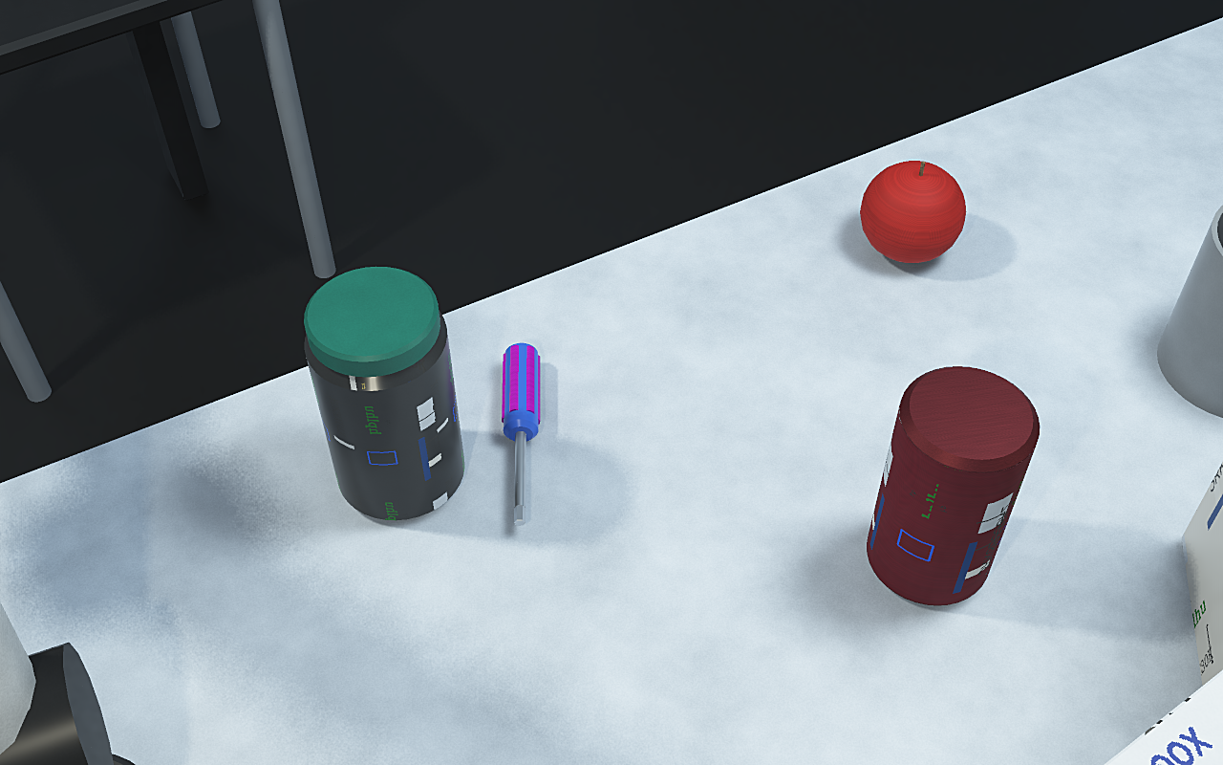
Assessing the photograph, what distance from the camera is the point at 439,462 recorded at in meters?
0.72

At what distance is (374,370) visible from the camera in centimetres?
65.5

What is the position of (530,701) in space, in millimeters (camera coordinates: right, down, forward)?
(-40, 160, 676)

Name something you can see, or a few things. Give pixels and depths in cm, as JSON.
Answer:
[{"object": "screwdriver", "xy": [521, 411], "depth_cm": 77.5}, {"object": "jar", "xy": [385, 391], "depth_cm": 66.4}]

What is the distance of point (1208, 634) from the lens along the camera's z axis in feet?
2.23

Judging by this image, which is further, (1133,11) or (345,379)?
(1133,11)

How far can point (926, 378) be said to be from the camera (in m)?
0.66

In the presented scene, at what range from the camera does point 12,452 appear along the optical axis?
156.8 cm

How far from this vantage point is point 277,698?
0.68 m

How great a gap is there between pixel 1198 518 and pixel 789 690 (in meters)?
0.24

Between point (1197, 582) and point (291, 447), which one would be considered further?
point (291, 447)

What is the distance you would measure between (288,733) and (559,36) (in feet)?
5.33

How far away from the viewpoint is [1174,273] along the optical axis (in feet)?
2.89

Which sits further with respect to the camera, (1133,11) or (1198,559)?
(1133,11)

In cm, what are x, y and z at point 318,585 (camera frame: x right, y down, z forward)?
(-15.7, 10.9, 72.1)

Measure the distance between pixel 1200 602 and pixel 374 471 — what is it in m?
0.43

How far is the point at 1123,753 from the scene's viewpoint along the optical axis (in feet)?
1.20

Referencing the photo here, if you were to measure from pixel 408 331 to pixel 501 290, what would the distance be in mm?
1089
